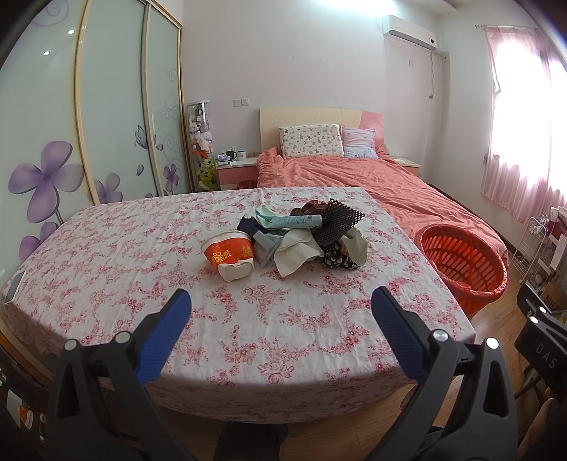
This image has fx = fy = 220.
Operator: From where this photo was taken, how far away is the surface at (269, 375)? Report lengths in metres.
Robot: 0.21
Operator: What's the range from the camera to the surface at (307, 114)? Report lengths in metres.
Robot: 2.17
Operator: How much further from the lens than the surface at (196, 374) is the surface at (434, 200)? Report lengths in metres.
Robot: 1.07
Operator: Let me know the depth of the surface at (141, 305). Report lengths in metres.
Robot: 0.28
Operator: What's the depth to the surface at (419, 87)? Report lengths in metres.
Robot: 2.06
